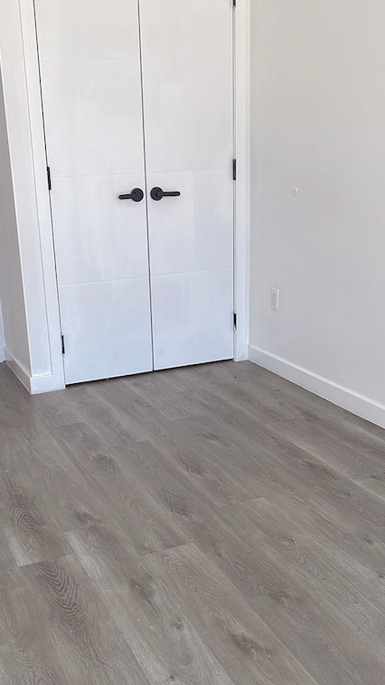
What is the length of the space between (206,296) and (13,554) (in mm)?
2179

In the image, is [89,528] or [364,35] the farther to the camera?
[364,35]

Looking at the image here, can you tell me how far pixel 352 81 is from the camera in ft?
10.2

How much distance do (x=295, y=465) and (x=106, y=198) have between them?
1738 mm

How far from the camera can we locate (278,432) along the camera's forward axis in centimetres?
318

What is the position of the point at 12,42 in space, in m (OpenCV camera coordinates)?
(-0.84, -1.39, 3.35)

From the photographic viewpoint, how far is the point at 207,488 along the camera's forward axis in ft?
8.74

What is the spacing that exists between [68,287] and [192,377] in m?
0.85

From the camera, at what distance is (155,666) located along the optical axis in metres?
1.74

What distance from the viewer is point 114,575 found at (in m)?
2.13

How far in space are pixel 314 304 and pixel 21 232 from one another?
151cm

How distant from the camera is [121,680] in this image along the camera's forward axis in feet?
5.56

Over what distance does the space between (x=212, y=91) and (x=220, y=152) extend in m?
0.31

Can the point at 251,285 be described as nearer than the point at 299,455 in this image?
No

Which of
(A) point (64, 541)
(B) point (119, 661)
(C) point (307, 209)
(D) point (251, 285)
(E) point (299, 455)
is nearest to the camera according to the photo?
(B) point (119, 661)

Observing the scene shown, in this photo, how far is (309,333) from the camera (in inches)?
144

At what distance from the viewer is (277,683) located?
1.68 meters

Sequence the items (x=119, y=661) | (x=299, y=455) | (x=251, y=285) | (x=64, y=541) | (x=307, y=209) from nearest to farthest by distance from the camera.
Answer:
(x=119, y=661)
(x=64, y=541)
(x=299, y=455)
(x=307, y=209)
(x=251, y=285)

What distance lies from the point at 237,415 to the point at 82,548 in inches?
51.4

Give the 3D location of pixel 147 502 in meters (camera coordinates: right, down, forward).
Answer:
(-0.16, 0.59, 2.56)

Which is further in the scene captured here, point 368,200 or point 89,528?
point 368,200

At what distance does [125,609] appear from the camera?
197cm

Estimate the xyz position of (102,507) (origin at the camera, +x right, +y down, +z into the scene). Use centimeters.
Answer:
(-33, 60, 253)
